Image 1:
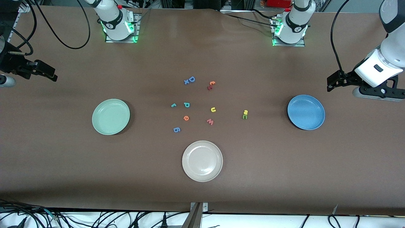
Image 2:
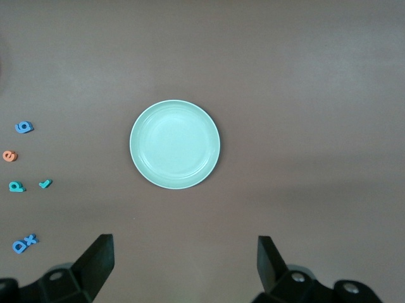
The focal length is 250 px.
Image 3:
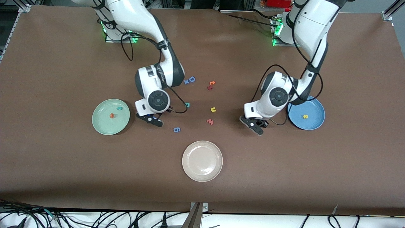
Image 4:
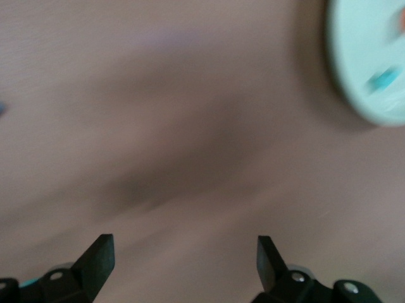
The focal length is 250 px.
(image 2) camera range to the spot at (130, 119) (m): 0.554
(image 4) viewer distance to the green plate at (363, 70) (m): 0.223
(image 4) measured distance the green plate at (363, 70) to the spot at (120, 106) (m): 0.217
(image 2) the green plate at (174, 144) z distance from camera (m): 0.556
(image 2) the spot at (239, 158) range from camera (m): 0.566
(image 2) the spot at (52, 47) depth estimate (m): 0.528
